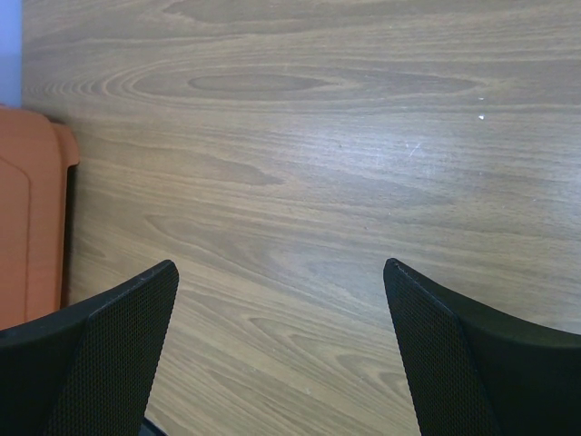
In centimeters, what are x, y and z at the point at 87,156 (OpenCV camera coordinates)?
(-27.3, -8.4, 46.9)

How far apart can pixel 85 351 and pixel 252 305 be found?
0.247 metres

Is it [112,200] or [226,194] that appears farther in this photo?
[112,200]

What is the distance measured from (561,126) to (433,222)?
87 mm

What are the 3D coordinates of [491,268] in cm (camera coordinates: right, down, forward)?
(12.2, 3.0, 21.8)

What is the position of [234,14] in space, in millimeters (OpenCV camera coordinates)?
(-52, -184, 316)

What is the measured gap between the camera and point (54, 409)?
0.242 ft

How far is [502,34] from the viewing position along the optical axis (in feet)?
0.678

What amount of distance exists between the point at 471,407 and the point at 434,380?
0.068ft

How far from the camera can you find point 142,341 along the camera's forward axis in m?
0.114

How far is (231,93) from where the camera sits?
324 millimetres

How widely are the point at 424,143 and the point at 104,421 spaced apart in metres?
0.223

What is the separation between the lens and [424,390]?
0.105 metres

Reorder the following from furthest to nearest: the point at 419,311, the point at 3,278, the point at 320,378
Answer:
the point at 3,278 > the point at 320,378 > the point at 419,311

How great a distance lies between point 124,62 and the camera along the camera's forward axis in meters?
0.411

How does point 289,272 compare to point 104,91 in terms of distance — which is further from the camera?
point 104,91

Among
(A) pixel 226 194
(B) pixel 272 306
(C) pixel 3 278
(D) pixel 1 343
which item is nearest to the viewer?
(D) pixel 1 343

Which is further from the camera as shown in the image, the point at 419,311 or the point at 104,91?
the point at 104,91

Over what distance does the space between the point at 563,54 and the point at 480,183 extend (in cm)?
7.9

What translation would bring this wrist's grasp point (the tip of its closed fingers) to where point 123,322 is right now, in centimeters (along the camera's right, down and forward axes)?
(-4.3, 1.0, -4.6)

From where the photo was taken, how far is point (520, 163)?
20.6 cm

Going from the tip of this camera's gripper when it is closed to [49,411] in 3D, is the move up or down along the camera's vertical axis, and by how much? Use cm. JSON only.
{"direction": "down", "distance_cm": 2.0}

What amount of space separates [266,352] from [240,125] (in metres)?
0.206

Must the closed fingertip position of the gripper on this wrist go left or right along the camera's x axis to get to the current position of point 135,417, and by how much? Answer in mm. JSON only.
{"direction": "left", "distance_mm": 43}

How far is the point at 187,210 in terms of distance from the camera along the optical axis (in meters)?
0.367

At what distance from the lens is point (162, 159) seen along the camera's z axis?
1.260 feet

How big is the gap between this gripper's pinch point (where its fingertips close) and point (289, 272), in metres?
0.155
